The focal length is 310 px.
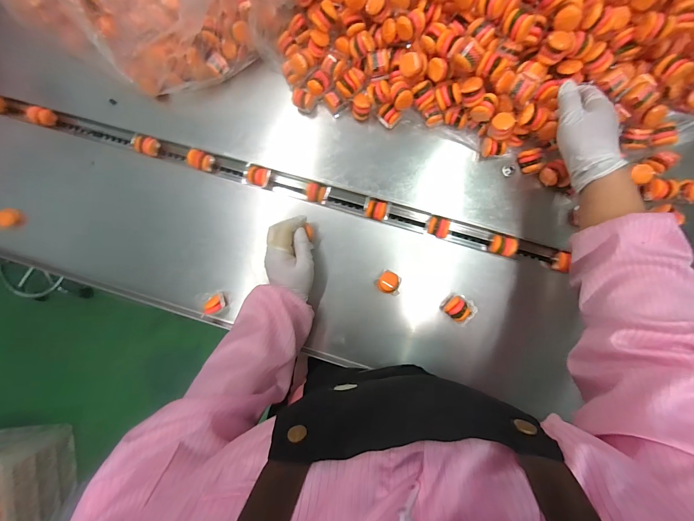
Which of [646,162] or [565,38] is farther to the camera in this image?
[646,162]

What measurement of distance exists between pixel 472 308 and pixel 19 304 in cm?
169.6

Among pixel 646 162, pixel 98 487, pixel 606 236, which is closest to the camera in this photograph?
pixel 98 487

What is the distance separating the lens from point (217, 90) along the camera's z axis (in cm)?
51.8

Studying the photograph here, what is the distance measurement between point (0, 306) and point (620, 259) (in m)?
1.83

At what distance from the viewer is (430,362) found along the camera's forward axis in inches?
19.15

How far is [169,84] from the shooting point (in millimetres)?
497

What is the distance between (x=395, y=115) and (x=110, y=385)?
211.7 centimetres

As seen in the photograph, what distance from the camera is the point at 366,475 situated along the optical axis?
23.0 centimetres

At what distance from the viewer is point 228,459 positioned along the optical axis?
9.42 inches

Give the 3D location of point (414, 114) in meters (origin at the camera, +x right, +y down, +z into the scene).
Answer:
(0.106, -0.231, 0.492)

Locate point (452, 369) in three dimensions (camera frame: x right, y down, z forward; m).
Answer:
(0.162, 0.167, 0.477)

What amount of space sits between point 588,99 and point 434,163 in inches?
7.91

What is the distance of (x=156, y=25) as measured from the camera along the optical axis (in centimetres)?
45.2

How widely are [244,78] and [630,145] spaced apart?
60.2 cm

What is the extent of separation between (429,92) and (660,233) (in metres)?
0.32

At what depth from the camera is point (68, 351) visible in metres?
1.58

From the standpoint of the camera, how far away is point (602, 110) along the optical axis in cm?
36.3

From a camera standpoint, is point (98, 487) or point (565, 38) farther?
point (565, 38)

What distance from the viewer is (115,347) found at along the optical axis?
5.627 ft

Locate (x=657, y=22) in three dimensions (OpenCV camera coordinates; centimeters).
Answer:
(37.7, -28.9, 37.8)

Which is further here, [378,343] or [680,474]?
[378,343]

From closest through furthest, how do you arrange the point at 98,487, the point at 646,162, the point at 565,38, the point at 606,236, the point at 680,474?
1. the point at 680,474
2. the point at 98,487
3. the point at 606,236
4. the point at 565,38
5. the point at 646,162
